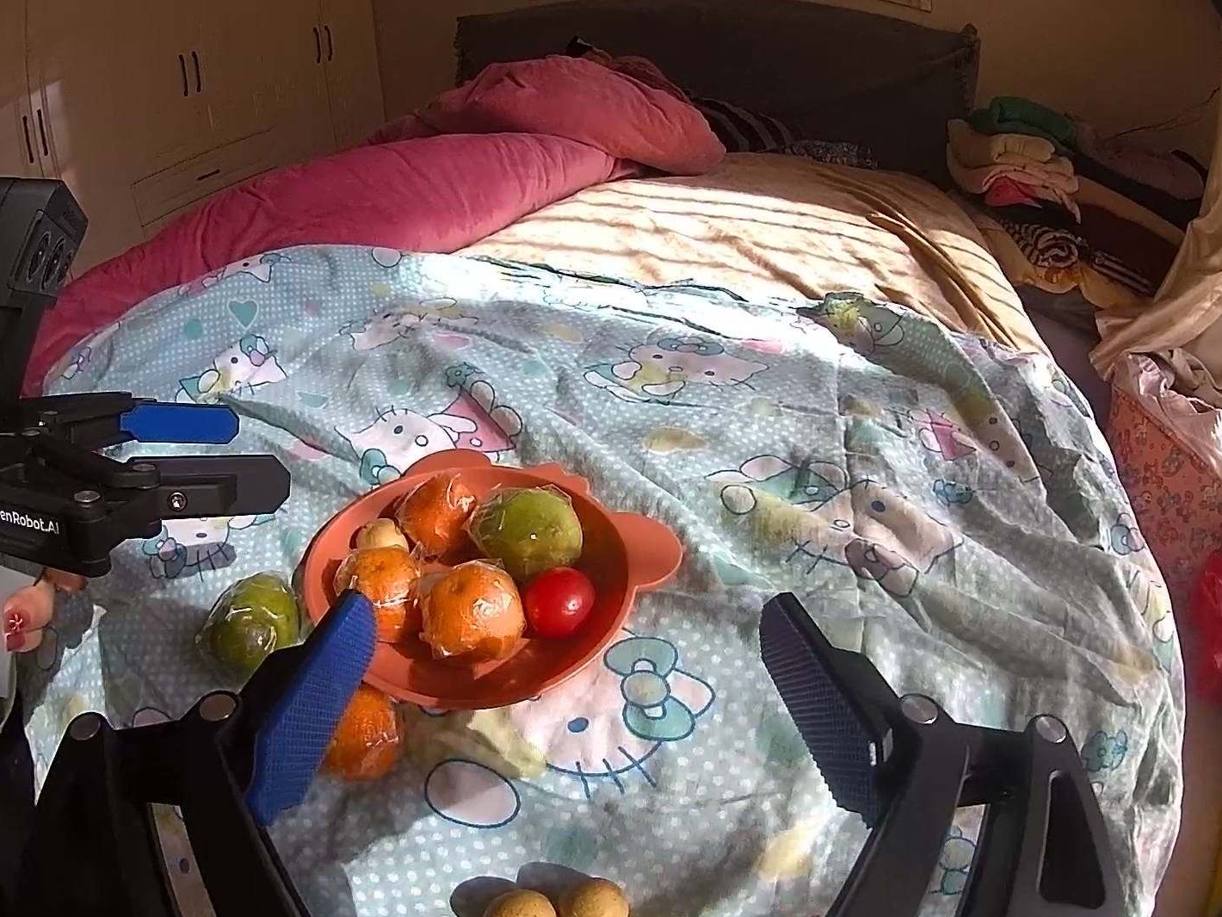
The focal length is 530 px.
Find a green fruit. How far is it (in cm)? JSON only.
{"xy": [527, 529], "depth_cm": 21.9}
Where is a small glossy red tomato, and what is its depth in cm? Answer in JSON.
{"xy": [561, 595], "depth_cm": 20.3}
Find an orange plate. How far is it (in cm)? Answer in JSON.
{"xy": [632, 552], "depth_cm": 21.5}
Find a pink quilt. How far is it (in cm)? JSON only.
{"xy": [532, 133], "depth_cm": 79.8}
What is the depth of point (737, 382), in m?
0.343
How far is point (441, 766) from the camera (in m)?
0.165
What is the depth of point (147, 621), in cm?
20.7
